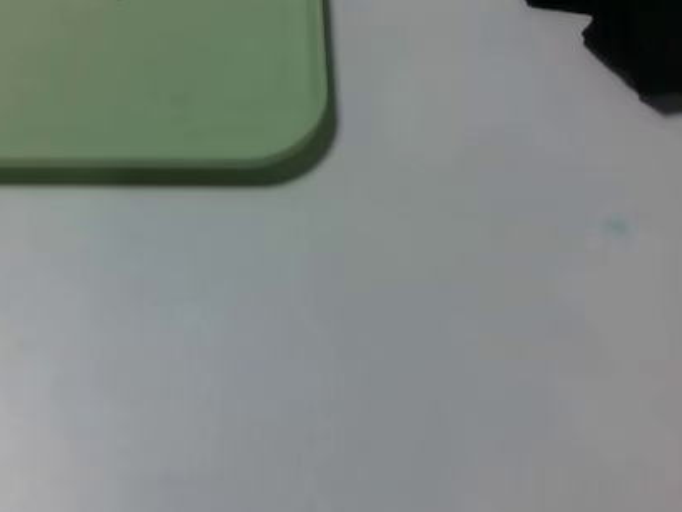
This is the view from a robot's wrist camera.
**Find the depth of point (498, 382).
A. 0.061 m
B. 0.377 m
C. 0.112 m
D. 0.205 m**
B.

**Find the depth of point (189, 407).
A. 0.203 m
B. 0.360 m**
B.

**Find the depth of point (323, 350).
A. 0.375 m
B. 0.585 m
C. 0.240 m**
A.

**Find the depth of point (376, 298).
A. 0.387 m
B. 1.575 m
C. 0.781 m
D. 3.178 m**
A.

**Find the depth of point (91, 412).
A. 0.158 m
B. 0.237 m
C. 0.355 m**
C.

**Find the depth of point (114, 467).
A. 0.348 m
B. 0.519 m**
A.

